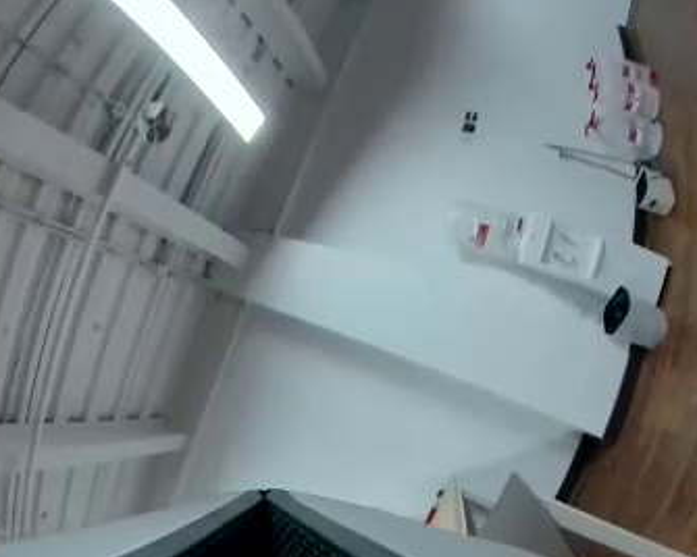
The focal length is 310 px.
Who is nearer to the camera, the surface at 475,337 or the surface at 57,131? the surface at 57,131
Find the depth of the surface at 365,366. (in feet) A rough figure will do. about 7ft
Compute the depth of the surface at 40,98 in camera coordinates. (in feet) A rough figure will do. about 3ft
